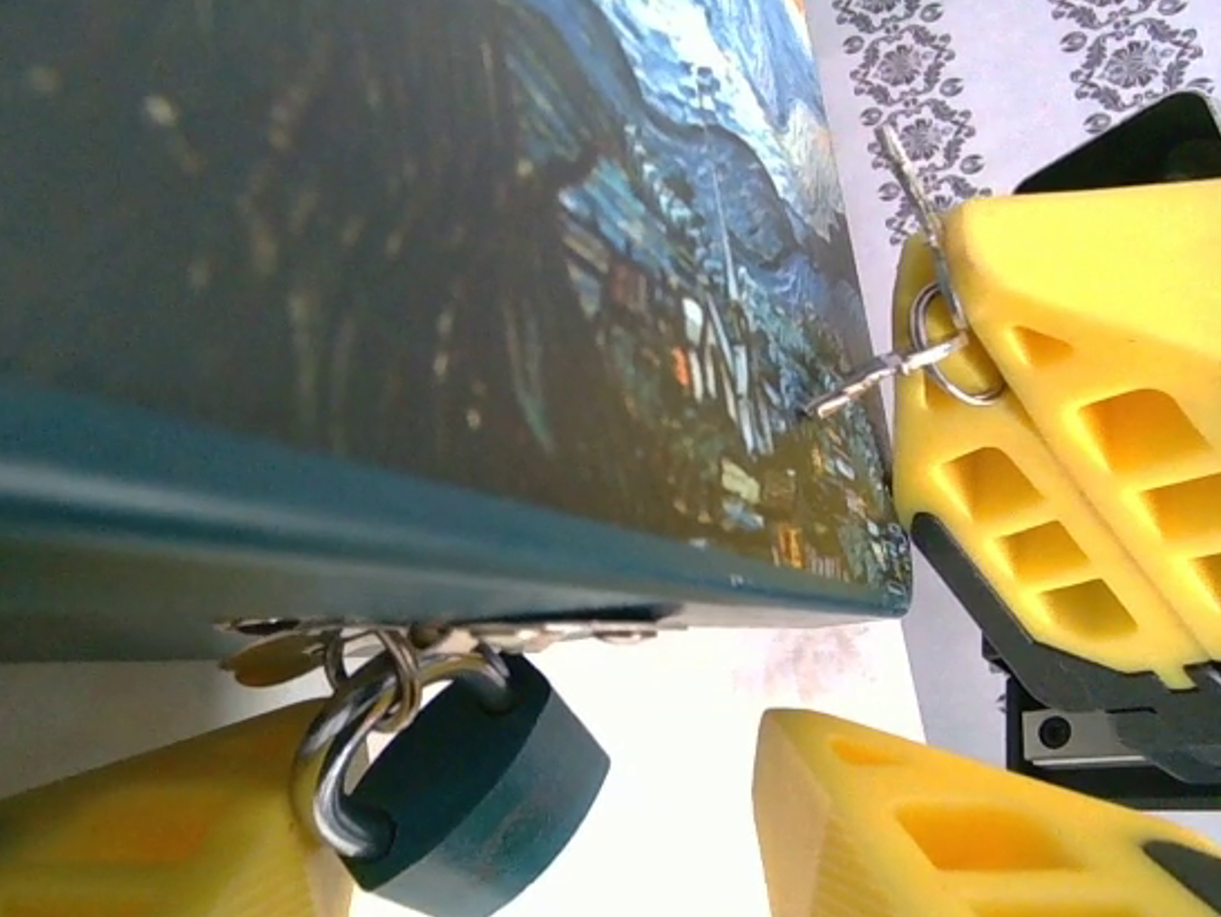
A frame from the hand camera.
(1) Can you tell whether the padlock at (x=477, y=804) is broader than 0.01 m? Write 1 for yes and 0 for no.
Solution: 1
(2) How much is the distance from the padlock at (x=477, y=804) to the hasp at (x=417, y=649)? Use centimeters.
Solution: 1.5 cm
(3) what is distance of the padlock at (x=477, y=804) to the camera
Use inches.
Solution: Around 3.2 in.
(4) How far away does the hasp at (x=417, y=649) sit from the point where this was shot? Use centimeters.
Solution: Around 8.4 cm.
